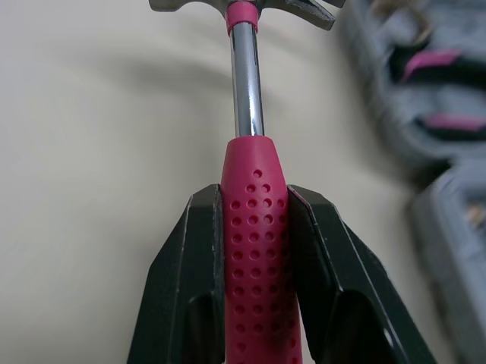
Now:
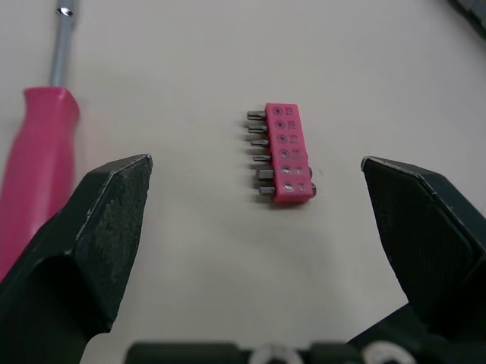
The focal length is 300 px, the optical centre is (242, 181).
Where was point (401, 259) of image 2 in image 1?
on the gripper
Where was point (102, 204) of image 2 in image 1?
on the gripper
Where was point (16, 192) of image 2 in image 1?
out of view
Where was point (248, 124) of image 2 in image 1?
out of view
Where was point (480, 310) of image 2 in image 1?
on the gripper
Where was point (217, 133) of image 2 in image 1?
out of view
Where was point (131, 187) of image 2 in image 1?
on the gripper
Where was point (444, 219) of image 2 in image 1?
on the gripper
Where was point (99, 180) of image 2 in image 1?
on the gripper
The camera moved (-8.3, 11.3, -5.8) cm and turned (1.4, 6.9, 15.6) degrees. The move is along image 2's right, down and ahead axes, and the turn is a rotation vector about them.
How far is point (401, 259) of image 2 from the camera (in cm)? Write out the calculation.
In image 1: it moves with the camera, so can't triangulate
Estimated depth: about 7.5 cm
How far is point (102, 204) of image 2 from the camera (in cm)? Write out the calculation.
In image 1: it moves with the camera, so can't triangulate
Estimated depth: about 6.3 cm
